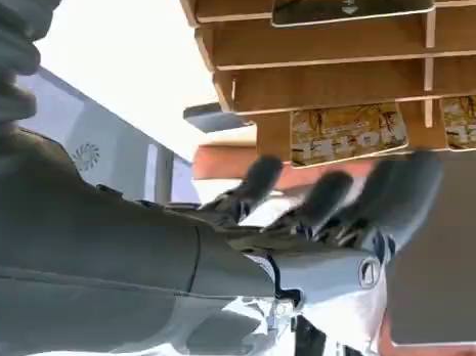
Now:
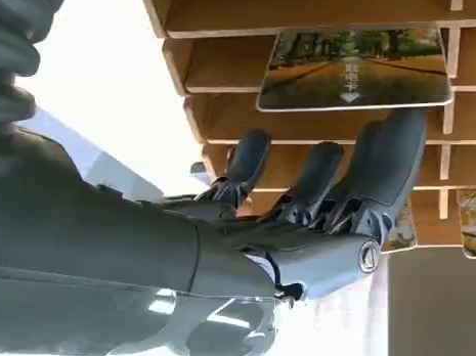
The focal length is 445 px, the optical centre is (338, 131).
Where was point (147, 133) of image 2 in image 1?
[140, 81]
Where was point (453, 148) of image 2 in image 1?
[435, 60]
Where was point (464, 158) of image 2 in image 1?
[444, 68]
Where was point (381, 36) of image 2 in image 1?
out of view
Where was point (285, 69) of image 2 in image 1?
out of view
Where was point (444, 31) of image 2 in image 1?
out of view
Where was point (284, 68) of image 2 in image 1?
out of view
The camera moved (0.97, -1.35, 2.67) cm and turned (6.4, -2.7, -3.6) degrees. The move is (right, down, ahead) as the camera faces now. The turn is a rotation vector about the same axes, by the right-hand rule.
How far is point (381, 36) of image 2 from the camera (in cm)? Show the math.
Same point in image 1: out of view, so can't triangulate
Estimated depth ≈ 14.6 cm
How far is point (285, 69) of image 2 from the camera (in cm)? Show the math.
Same point in image 1: out of view, so can't triangulate
Estimated depth ≈ 13.6 cm
